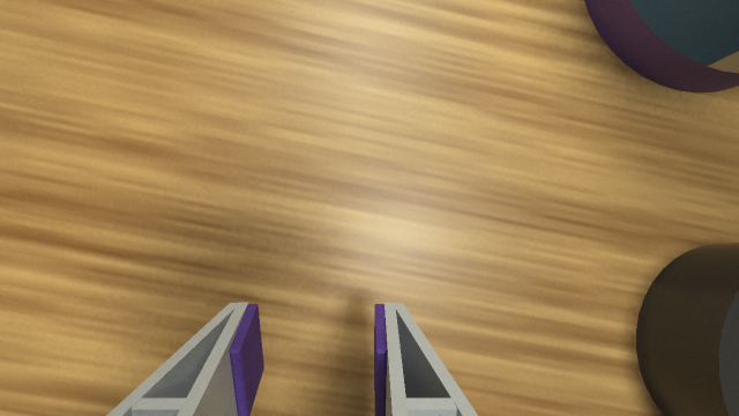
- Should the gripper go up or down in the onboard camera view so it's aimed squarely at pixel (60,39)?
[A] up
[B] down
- A
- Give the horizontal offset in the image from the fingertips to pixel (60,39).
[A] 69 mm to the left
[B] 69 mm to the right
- A
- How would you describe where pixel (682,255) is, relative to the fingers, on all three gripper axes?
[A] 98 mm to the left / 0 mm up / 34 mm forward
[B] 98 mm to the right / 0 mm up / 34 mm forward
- B
